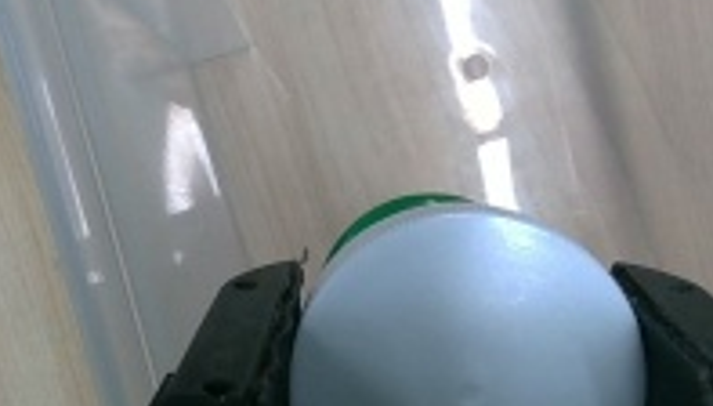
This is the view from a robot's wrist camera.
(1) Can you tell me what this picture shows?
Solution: Two black gripper fingers hold a rounded pale object with a bit of green behind it, above a clear plastic surface and light wood grain.
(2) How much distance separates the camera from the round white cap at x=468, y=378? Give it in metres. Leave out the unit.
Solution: 0.085
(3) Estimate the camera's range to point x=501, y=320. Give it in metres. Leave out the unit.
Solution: 0.085
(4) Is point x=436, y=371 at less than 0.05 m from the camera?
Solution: nope
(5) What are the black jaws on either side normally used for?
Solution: Gripping and holding objects
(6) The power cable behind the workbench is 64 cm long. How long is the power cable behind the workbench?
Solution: The power cable behind the workbench is 64 cm long.
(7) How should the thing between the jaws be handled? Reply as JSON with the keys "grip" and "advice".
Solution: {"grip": "from both sides", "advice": "Hold it firmly but gently, since its smooth surface could slip."}
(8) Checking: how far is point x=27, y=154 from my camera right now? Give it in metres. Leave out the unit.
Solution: 0.196
